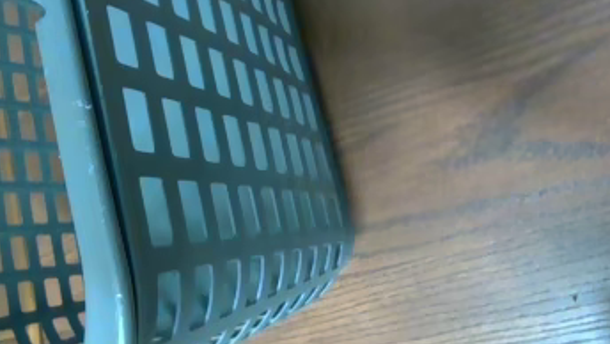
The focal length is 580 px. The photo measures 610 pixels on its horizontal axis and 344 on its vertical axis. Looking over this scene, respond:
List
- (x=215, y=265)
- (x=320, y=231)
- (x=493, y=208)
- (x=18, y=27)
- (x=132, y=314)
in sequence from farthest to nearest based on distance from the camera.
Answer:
(x=18, y=27)
(x=493, y=208)
(x=320, y=231)
(x=215, y=265)
(x=132, y=314)

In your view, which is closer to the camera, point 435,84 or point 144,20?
point 144,20

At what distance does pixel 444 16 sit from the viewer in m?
0.398

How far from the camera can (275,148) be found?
30.7 centimetres

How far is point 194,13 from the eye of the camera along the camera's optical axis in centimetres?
27.1

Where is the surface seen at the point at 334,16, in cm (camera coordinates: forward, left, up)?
(43.6, -2.1, 11.6)

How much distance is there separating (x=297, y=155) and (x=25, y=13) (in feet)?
0.889

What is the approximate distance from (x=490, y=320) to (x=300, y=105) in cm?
18.2

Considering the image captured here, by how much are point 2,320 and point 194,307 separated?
0.217m

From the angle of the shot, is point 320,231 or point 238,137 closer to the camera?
point 238,137

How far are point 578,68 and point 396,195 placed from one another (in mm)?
137

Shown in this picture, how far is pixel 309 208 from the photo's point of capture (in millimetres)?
331

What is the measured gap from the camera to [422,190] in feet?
1.308

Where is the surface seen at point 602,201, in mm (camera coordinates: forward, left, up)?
(349, -173, -17)

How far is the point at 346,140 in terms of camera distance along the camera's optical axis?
426 mm

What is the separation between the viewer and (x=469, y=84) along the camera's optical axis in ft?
1.273

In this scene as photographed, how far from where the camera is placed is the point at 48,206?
40.5 centimetres

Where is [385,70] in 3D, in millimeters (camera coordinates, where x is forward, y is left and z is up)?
(415, -56, 72)

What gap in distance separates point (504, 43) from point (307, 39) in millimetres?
143

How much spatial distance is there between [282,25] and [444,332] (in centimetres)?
23.1

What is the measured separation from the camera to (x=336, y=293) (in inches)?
16.69

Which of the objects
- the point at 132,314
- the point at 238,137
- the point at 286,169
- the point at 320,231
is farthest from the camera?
the point at 320,231
